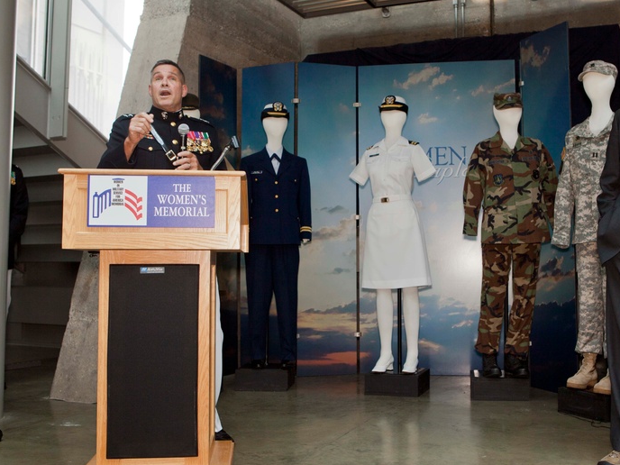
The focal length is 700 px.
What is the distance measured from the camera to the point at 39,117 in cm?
543

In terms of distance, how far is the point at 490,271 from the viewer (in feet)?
15.1

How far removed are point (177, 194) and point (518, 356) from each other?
9.50ft

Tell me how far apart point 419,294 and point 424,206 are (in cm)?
73

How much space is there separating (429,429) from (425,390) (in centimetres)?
119

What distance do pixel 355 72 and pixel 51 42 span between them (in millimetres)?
2396

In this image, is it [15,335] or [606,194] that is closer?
[606,194]

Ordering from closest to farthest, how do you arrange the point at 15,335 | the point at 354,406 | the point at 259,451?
1. the point at 259,451
2. the point at 354,406
3. the point at 15,335

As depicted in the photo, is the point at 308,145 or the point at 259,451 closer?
the point at 259,451

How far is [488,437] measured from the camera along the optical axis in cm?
342

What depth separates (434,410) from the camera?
13.6ft

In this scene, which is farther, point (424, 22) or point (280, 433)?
point (424, 22)

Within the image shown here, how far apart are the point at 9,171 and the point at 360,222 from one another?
273 centimetres

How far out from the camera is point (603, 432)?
3.51m

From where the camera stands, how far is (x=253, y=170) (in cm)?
535

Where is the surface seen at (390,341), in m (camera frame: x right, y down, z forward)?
(0.58, 0.79, 5.02)

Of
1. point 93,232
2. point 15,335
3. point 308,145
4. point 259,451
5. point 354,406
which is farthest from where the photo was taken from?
point 15,335

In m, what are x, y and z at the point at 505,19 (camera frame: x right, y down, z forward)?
(2.16, -2.36, 7.53)

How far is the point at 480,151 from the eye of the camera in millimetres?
4726

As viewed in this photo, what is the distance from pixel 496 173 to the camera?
460 cm

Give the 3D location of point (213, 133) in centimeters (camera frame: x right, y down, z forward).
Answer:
(-45, -46, 326)

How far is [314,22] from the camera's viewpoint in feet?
27.3

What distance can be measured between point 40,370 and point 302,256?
7.91 ft
